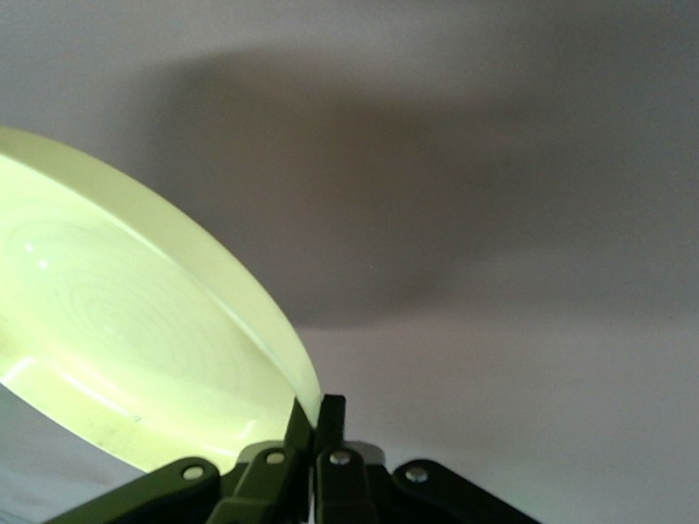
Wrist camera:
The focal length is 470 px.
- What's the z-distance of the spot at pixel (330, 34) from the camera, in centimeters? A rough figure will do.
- 21 centimeters
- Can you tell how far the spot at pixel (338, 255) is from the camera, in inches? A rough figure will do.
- 11 inches
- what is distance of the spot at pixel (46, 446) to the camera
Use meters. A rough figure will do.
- 0.60 meters
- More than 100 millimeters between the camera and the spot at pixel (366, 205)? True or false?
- true
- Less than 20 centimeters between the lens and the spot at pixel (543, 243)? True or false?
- false
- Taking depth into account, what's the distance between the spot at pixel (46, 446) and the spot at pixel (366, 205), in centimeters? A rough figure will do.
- 58 centimeters
